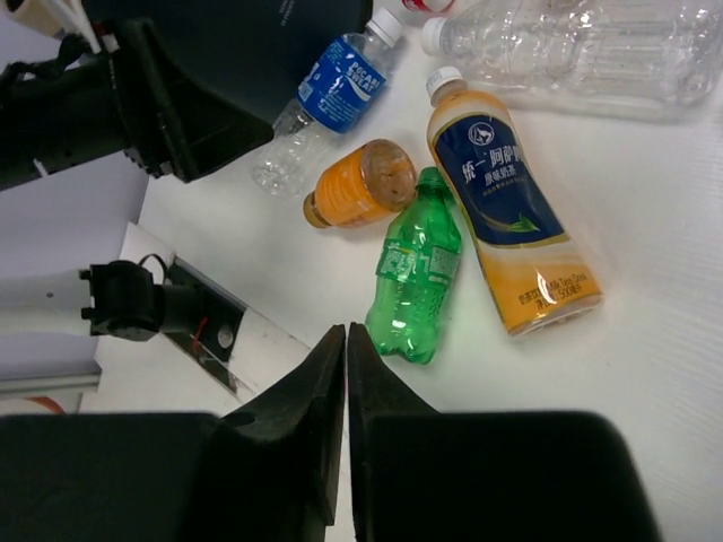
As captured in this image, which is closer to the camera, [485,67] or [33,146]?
[33,146]

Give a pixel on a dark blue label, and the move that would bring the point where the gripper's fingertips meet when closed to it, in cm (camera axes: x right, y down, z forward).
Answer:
(510, 215), offset (10.0, -5.8, 14.1)

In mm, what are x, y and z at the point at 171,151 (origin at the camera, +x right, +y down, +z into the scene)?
(-129, -82, 297)

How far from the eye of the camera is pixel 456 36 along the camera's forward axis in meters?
0.364

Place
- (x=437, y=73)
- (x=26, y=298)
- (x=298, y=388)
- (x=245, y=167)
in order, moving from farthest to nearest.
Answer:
(x=245, y=167) → (x=26, y=298) → (x=437, y=73) → (x=298, y=388)

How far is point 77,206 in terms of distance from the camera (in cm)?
72.7

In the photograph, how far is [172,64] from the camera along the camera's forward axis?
10.94 inches

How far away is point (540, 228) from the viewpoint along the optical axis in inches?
11.11

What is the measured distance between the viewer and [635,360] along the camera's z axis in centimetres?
28.6

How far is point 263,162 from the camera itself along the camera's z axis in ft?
1.807

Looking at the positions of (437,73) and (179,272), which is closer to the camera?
(437,73)

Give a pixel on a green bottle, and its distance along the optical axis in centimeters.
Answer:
[418, 271], 33.6 centimeters

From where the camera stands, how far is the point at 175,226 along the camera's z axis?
2.258 ft

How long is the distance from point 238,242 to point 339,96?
24.5 centimetres

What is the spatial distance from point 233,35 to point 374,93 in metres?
0.137

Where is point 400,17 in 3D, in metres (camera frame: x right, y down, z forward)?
(0.036, -0.253, 0.436)

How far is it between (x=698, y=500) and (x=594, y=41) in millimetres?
308

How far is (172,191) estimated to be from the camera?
705 millimetres

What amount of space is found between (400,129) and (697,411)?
1.043ft
